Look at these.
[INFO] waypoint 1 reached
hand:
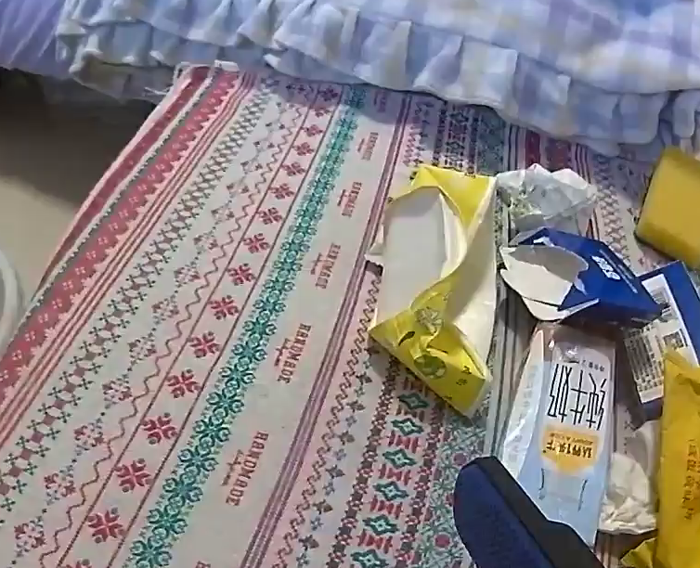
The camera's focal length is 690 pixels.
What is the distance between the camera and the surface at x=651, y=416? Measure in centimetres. 29.1
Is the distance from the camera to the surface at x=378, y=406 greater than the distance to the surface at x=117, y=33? No
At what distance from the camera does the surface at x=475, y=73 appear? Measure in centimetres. 42.4
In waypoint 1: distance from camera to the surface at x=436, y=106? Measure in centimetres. 50.5
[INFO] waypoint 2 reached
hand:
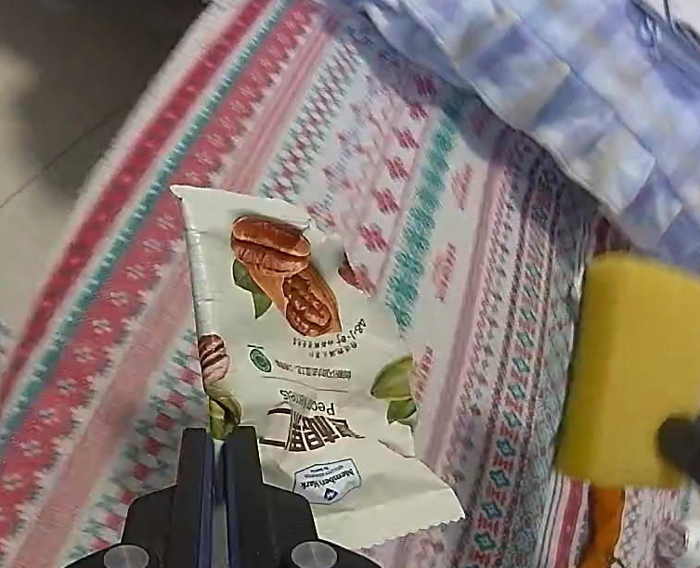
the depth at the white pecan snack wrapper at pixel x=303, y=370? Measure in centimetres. 13.3
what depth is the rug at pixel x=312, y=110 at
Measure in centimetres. 32.3
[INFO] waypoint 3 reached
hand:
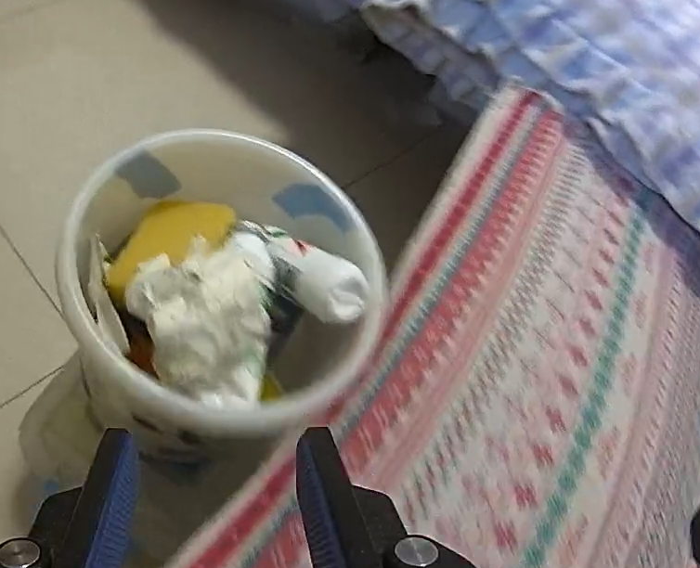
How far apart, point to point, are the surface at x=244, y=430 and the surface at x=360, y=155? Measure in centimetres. 65.9
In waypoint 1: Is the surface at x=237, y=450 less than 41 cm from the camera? Yes
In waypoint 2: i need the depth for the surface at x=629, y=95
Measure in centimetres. 34.0
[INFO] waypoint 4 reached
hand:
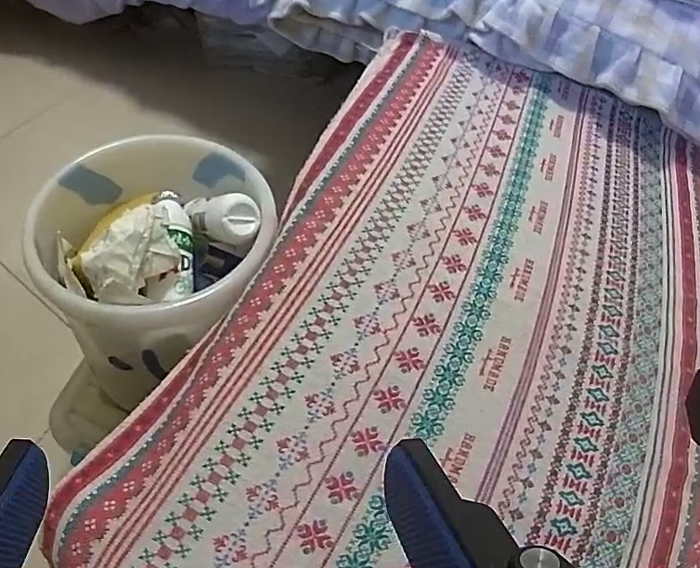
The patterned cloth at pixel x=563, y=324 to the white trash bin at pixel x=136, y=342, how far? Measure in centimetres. 28.8
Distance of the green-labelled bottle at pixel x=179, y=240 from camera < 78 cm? Yes
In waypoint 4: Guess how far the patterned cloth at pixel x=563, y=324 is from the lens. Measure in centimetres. 36.1
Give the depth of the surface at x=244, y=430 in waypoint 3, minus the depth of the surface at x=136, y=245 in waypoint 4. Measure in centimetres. -8.2
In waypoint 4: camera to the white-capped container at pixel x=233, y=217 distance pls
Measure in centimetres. 40.6
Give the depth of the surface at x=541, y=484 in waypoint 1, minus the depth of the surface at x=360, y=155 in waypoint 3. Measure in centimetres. -63.2
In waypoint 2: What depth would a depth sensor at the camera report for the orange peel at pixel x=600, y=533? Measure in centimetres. 31.4
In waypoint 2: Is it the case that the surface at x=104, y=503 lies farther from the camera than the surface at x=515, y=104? No
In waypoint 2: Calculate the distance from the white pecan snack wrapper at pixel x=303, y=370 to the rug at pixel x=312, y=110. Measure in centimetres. 22.5
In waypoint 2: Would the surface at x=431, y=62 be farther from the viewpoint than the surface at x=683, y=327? Yes
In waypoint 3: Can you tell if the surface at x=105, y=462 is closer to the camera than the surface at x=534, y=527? Yes
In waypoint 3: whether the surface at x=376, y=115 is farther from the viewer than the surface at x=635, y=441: Yes
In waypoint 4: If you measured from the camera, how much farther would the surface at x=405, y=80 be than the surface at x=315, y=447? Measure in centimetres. 24.6
